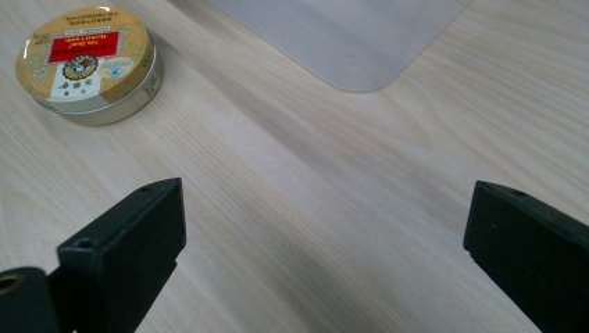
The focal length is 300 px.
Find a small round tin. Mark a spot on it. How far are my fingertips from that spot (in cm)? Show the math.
Where the fingertips would meet: at (317, 183), depth ≈ 11.2 cm
Small round tin: at (90, 70), depth ≈ 15.9 cm
Forward = object depth - fingertip depth = 15.9 - 11.2 = 4.7 cm
Right of the fingertips ≈ -11.6 cm
Down from the fingertips ≈ -5.8 cm
Straight-line distance = √(forward² + right² + down²) = √(4.7² + (-11.6)² + (-5.8)²) = 13.8 cm
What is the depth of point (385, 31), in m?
0.197
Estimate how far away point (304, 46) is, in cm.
19.2
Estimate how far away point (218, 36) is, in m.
0.198
